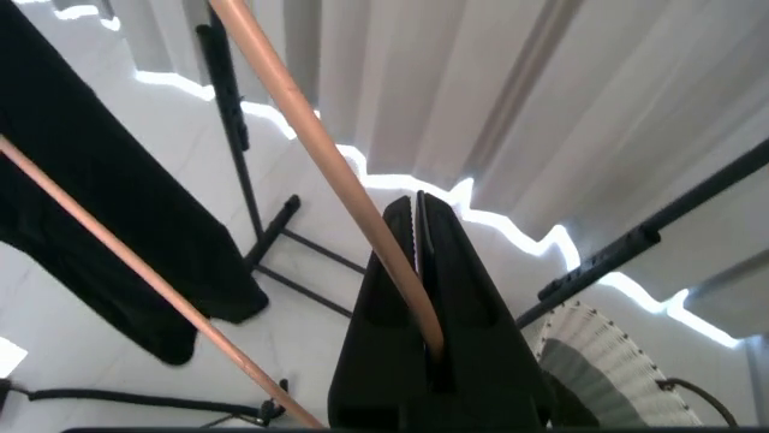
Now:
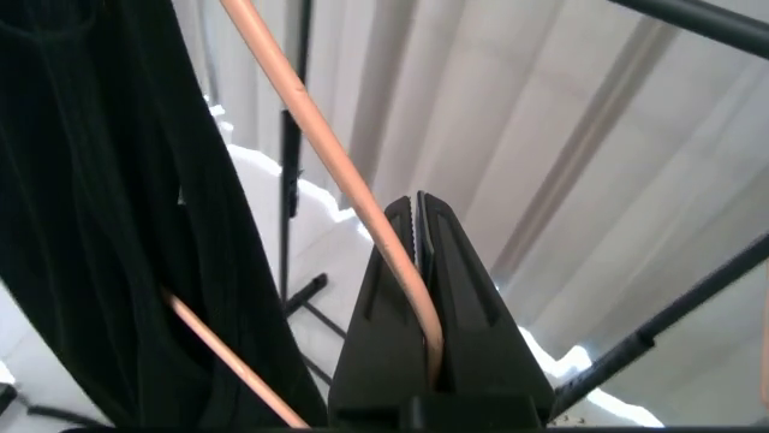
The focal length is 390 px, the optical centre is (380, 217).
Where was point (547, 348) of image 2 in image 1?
[526, 231]
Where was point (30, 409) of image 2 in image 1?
[31, 395]
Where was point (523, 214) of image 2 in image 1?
[497, 102]
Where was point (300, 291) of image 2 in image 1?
[275, 219]
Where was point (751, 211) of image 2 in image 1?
[747, 68]
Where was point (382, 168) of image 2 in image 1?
[334, 71]
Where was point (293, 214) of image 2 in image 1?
[246, 147]
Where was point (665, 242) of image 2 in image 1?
[650, 113]
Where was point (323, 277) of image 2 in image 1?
[295, 199]
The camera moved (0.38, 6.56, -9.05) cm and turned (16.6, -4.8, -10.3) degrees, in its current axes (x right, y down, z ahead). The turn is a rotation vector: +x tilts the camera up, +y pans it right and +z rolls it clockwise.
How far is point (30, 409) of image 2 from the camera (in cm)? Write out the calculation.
In image 1: (31, 395)
Lens distortion: small
With the camera's turn undone = (31, 395) rotated by (-16.6, 4.8, 10.3) degrees = (-2, 459)
Parallax in y = 459 - 409 = 50 px
Pixels from centre = 459 - 217 = 242 px
Depth = (focal length · move down - pixels from centre · move ahead) / parallax = (390 · 6.56 - 242 · (-9.05)) / 50 = (2558.4 - (-2190.1)) / 50 = 4748.5 / 50 = 95.0 cm
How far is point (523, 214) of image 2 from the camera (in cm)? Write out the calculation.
In image 1: (497, 102)
Lens distortion: small
With the camera's turn undone = (497, 102) rotated by (-16.6, 4.8, 10.3) degrees = (538, 241)
Parallax in y = 241 - 214 = 27 px
Pixels from centre = 241 - 217 = 24 px
Depth = (focal length · move down - pixels from centre · move ahead) / parallax = (390 · 6.56 - 24 · (-9.05)) / 27 = (2558.4 - (-217.2)) / 27 = 2775.6 / 27 = 102.8 cm
